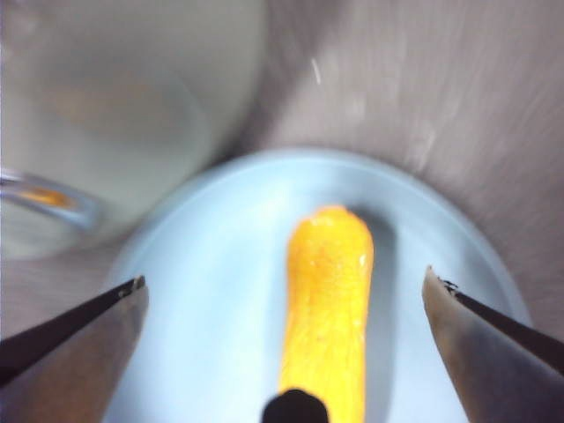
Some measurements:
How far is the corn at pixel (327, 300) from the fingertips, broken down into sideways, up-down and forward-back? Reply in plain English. 16 mm right, 21 mm down and 24 mm forward from the fingertips.
